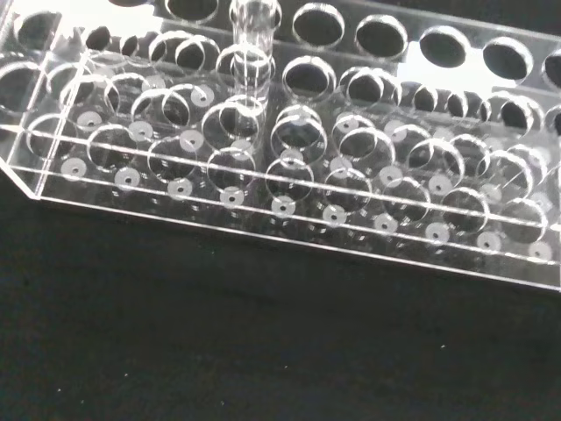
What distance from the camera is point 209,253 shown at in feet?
0.785

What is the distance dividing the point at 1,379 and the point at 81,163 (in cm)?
9.5

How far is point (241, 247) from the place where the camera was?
241 mm

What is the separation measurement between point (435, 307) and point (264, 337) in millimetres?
78

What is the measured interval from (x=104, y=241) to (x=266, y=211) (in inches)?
2.85

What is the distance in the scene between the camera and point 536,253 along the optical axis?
245mm

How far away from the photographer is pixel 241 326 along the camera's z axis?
0.753 feet

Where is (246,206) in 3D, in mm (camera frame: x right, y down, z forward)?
(-17, -2, 243)

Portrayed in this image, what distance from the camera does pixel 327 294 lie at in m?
0.238

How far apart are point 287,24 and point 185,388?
150 mm

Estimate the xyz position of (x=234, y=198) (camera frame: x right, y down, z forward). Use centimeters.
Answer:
(-2.2, -0.6, 24.4)

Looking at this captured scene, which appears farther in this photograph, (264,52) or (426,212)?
(426,212)

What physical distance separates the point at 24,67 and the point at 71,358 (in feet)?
0.378

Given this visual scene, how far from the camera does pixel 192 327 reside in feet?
0.747

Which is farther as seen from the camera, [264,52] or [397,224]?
[397,224]

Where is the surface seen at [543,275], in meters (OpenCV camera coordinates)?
(0.118, 0.029, 0.245)

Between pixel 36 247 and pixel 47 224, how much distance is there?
0.011 m

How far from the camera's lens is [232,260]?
239 millimetres

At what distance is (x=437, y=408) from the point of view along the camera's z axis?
0.226 meters

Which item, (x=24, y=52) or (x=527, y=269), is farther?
(x=527, y=269)

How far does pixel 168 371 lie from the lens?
0.221m
